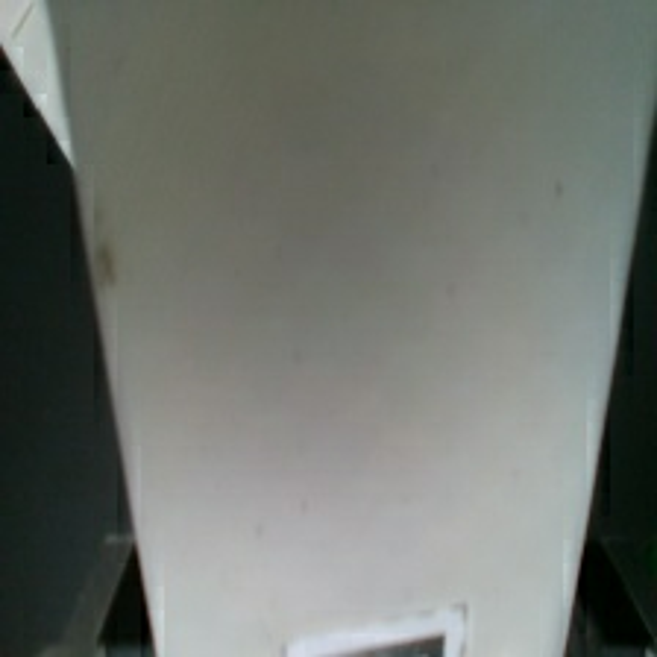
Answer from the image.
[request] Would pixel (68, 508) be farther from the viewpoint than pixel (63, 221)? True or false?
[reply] true
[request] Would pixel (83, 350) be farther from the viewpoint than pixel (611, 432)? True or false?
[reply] false
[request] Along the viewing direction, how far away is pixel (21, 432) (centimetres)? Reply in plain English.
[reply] I'd estimate 24.2 cm.
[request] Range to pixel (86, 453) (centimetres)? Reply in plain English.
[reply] The depth is 24.9 cm.
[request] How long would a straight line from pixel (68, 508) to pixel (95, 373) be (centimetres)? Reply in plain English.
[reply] approx 5.4 cm
